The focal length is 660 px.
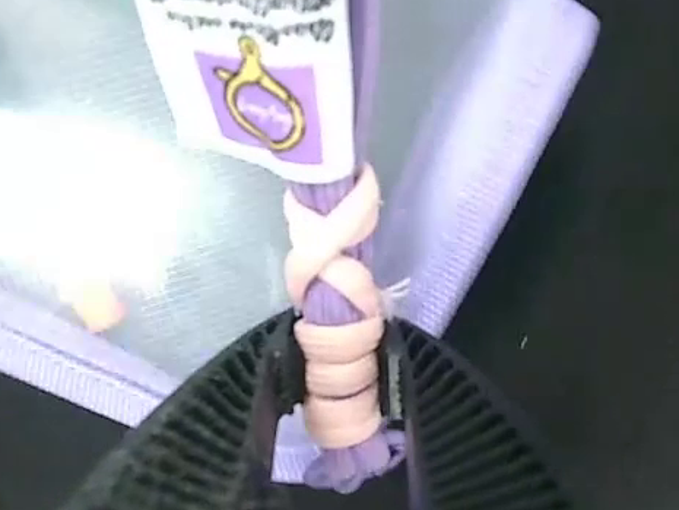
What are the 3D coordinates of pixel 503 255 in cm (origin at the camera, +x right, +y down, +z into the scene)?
(5.0, 0.0, 19.8)

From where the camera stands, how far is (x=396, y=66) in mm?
180

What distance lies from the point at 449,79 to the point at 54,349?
0.130m

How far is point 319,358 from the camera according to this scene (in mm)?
127

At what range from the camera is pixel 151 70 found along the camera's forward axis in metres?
0.171

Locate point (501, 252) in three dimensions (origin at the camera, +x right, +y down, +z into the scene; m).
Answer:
(0.049, -0.001, 0.198)

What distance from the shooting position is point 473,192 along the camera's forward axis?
0.608 ft

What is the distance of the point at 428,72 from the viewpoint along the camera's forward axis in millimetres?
181

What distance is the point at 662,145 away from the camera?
19.6 centimetres

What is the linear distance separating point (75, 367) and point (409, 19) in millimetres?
130

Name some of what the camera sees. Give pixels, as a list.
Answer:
- small paper tag [256, 81]

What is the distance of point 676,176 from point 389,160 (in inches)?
3.58

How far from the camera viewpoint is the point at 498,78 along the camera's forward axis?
0.181m

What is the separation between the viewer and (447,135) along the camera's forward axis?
184 millimetres

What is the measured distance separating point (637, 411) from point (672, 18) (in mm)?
124
